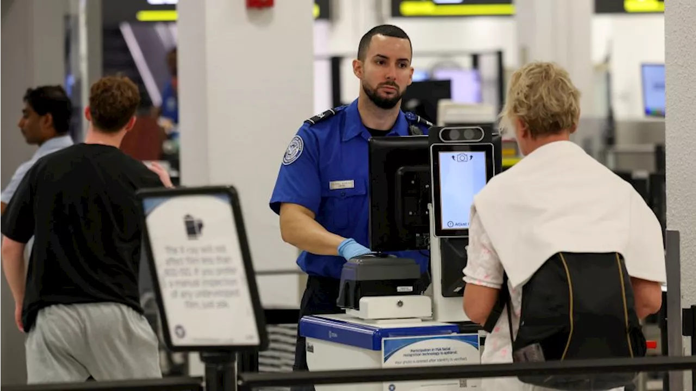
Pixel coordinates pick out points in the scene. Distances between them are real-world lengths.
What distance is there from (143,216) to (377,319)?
1.91 meters

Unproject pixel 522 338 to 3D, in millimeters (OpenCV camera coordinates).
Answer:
(398, 326, 5109)

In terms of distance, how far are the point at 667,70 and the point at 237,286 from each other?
152 inches

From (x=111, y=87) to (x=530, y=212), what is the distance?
3.08 m

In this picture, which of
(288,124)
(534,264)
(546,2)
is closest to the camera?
(534,264)

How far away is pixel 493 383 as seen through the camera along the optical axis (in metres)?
5.39

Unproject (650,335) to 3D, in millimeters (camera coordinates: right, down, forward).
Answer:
(1941, 898, 14412)

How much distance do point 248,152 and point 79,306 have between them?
409 centimetres

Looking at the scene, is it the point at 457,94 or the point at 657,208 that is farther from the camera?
the point at 457,94

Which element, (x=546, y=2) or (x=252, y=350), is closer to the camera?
(x=252, y=350)

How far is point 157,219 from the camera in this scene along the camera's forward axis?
4157 mm

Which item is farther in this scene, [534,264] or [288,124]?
[288,124]

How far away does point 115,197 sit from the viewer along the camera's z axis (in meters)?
7.61

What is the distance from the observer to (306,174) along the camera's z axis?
7.29 m

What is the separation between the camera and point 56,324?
7.48 metres

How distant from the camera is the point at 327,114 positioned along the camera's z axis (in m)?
7.49

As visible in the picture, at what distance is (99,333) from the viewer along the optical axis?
24.8 ft

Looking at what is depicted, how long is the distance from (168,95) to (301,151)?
14.8 meters

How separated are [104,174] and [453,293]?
77.5 inches

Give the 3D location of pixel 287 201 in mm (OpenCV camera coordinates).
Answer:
(-195, 19, 7210)

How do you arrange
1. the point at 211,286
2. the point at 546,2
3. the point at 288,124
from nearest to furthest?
the point at 211,286
the point at 288,124
the point at 546,2

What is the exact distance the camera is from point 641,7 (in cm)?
2497

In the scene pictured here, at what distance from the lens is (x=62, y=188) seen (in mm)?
7532
